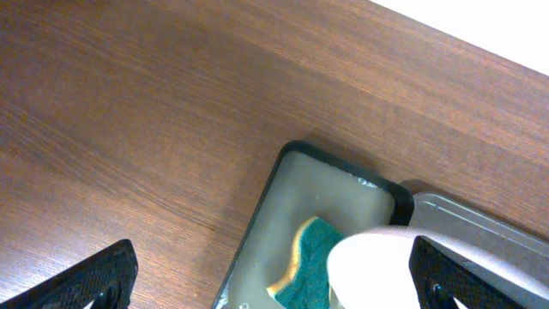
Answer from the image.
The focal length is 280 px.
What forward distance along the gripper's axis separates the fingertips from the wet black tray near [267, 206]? About 23.8 cm
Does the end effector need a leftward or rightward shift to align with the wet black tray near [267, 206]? Left
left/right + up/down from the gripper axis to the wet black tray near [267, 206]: 1.1 cm left; 15.7 cm down
